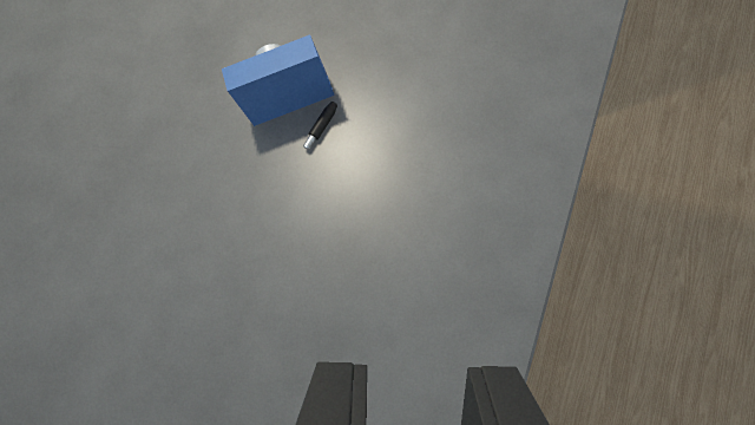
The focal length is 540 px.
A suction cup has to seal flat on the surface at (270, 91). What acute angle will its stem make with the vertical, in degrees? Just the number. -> 90
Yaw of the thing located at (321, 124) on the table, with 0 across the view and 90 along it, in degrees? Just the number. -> 60
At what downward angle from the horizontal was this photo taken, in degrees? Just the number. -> 68
